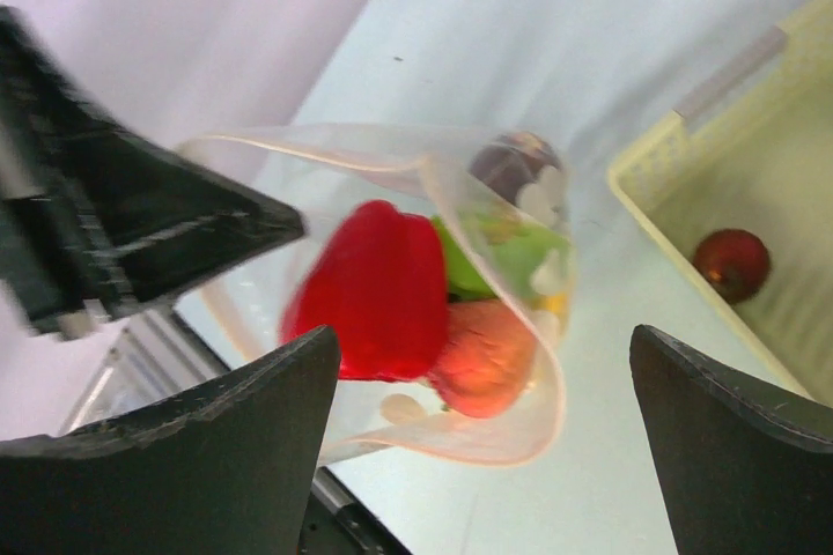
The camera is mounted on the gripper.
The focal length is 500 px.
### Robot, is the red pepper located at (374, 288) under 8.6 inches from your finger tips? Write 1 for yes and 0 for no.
1

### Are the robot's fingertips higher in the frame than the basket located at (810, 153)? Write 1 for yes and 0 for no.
0

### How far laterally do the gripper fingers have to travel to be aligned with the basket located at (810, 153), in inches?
9.4 inches to the right

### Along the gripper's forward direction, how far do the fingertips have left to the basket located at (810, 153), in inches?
8.6 inches

